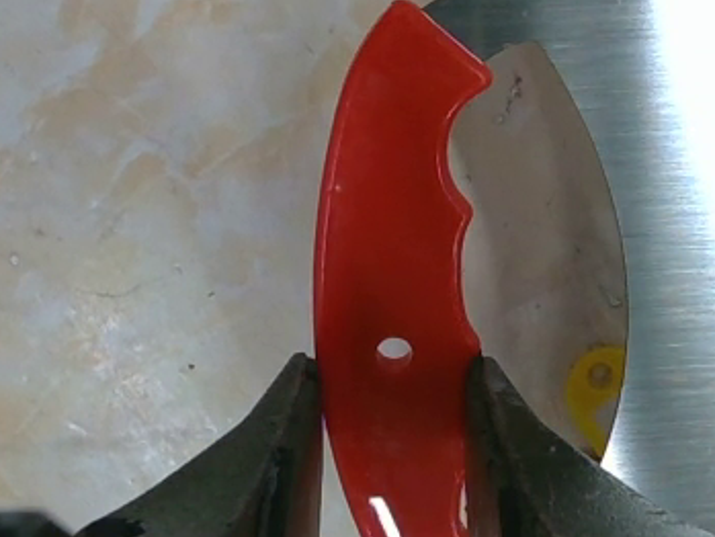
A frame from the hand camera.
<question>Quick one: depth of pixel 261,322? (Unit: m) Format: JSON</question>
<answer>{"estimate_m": 0.190}</answer>
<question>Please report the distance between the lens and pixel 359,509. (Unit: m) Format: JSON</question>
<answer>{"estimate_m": 0.150}</answer>
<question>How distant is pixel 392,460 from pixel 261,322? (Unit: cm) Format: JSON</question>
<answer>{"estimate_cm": 5.7}</answer>
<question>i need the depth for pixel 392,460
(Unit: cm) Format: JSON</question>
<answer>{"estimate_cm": 14.6}</answer>
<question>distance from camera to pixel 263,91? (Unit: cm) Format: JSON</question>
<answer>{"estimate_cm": 18.1}</answer>
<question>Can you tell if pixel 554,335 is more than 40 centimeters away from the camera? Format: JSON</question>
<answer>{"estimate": false}</answer>
